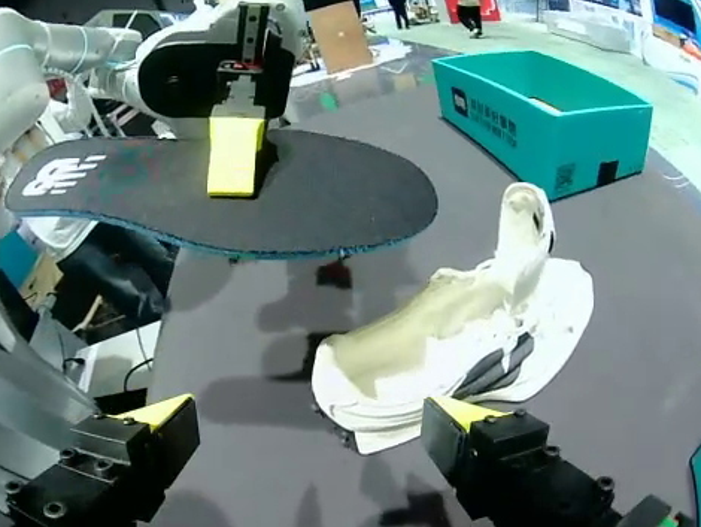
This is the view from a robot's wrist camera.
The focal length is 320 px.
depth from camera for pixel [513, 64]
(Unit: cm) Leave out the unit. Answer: 57.6
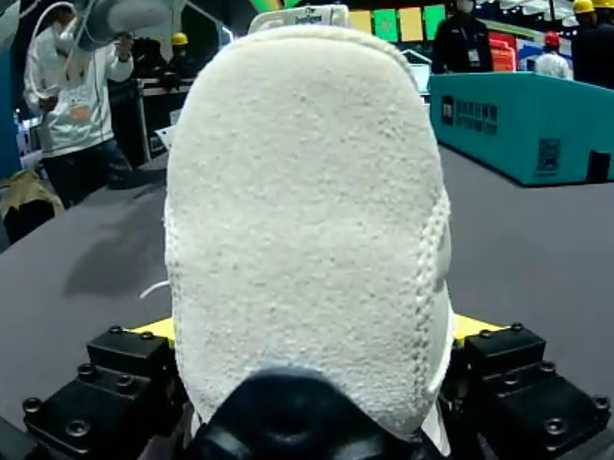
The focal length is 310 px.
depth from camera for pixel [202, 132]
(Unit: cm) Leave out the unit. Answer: 6.1
